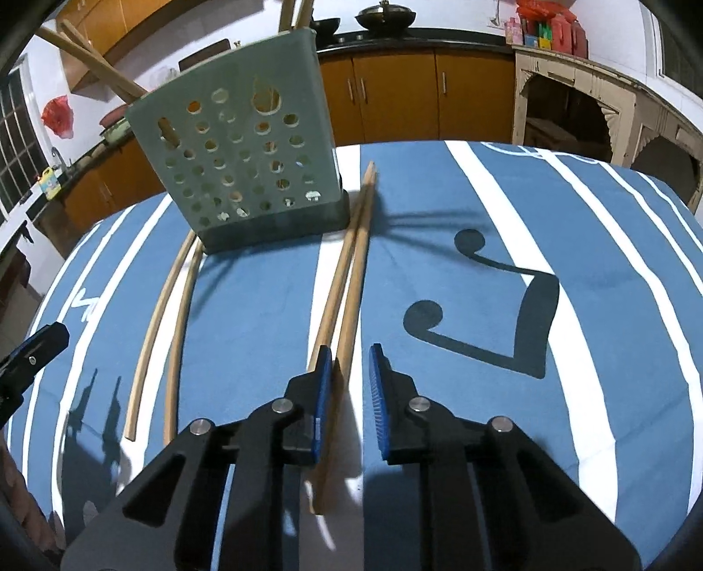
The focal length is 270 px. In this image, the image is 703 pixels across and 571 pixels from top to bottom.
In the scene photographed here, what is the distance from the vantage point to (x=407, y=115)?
111.0 centimetres

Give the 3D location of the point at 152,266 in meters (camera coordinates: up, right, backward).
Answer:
(0.018, -0.199, -0.218)

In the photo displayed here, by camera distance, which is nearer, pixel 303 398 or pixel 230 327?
pixel 303 398

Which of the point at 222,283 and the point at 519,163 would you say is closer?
the point at 222,283

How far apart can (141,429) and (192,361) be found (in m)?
0.063

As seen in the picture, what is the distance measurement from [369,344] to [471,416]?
6.3cm

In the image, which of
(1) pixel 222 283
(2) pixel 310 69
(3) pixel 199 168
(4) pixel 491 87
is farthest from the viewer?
(4) pixel 491 87

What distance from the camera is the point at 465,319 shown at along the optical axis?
0.450ft

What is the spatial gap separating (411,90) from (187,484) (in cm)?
139.2

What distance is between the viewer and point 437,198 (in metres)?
0.211

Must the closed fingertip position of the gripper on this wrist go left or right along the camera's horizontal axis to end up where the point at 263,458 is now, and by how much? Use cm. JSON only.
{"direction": "left", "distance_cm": 2.2}

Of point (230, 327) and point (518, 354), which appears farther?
point (230, 327)

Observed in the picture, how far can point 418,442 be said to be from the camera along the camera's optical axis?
0.202 feet

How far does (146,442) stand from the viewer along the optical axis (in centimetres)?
10.9

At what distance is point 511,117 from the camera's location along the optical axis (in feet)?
3.331

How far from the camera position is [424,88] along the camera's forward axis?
3.244 feet

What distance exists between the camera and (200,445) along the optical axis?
0.181 feet

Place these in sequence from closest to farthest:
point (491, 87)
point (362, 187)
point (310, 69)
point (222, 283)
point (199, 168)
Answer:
1. point (310, 69)
2. point (199, 168)
3. point (222, 283)
4. point (362, 187)
5. point (491, 87)

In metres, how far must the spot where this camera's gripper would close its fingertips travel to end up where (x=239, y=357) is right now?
0.067

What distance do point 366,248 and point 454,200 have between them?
0.091 metres

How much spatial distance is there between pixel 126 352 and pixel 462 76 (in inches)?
57.18

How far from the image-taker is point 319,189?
6.94 inches

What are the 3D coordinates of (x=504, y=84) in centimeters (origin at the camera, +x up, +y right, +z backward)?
(97.5, 74.5, -88.8)

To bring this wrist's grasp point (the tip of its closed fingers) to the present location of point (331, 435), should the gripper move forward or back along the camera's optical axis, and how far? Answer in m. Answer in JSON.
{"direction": "back", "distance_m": 0.020}

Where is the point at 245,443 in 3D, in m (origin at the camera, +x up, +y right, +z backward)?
(-0.042, -0.028, -0.058)

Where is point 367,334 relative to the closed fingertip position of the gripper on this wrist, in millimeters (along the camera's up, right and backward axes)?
(10, 8, -12)

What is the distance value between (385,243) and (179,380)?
16.4 centimetres
